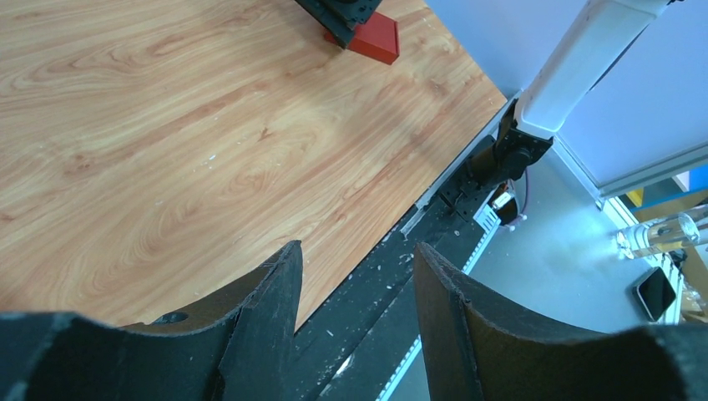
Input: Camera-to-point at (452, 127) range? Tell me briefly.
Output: About 64.4 cm.
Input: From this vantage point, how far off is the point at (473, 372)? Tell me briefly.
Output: Roughly 7.0 cm from the viewpoint.
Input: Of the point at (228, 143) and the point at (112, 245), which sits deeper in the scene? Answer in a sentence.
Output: The more distant is the point at (228, 143).
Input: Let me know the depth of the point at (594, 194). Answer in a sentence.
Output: The depth is 77.9 cm.
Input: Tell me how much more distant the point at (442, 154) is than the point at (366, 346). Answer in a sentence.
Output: It's 18.8 cm farther away.
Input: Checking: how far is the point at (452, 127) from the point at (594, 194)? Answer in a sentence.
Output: It comes to 38.9 cm.
